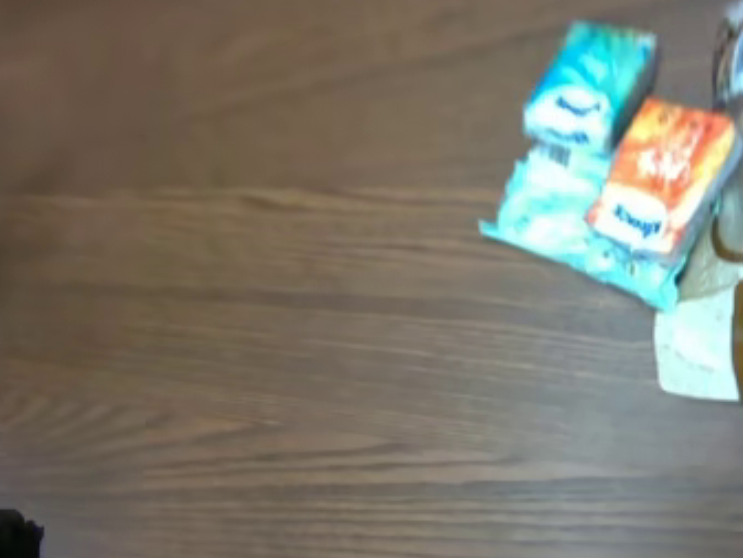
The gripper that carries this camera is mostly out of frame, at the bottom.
I need the approach-axis distance from the fingertips to the teal packet @ (561,175).
Options: 32.8 cm | 50.0 cm

32.8 cm

what sideways move puts the gripper in line with the teal packet @ (561,175)?
Options: right 8.1 cm | left 8.1 cm

right 8.1 cm

